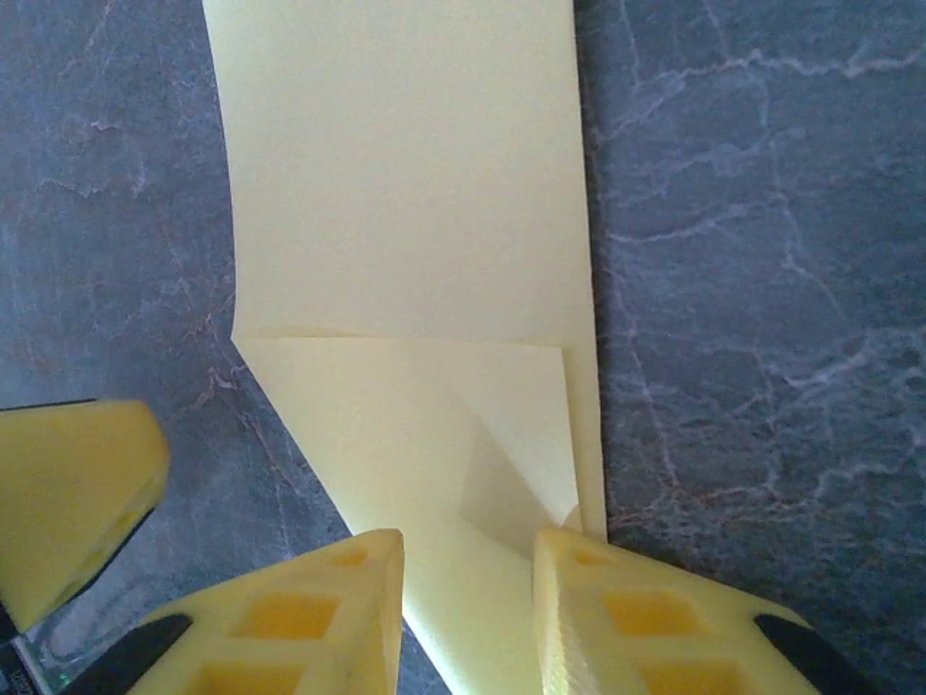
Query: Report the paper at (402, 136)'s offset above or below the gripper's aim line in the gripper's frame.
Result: 0.061 metres up
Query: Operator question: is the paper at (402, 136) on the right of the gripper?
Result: no
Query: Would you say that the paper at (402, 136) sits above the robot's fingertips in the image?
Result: yes
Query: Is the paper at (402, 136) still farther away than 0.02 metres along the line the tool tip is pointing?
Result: yes
